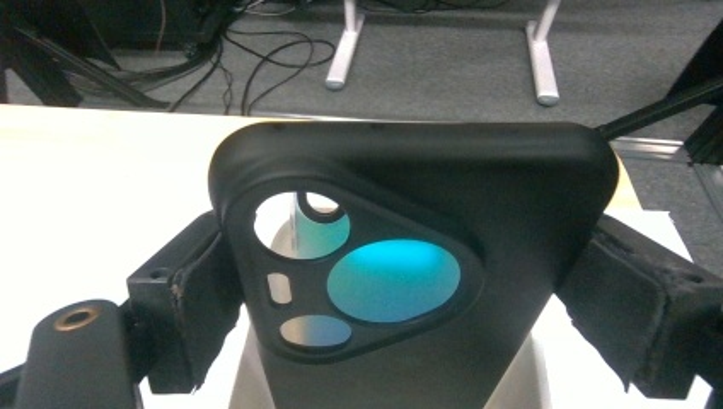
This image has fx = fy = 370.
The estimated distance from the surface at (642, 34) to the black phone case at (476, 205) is 6.3 ft.
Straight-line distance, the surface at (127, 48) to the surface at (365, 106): 3.1 ft.
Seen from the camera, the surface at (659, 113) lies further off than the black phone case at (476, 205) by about 3.1 ft.
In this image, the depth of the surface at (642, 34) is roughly 4.9 ft.
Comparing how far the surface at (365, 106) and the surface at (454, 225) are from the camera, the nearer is the surface at (454, 225).
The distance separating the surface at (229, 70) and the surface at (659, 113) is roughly 4.7 ft.
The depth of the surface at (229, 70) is 4.7 ft.
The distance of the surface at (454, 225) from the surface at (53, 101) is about 5.4 ft.
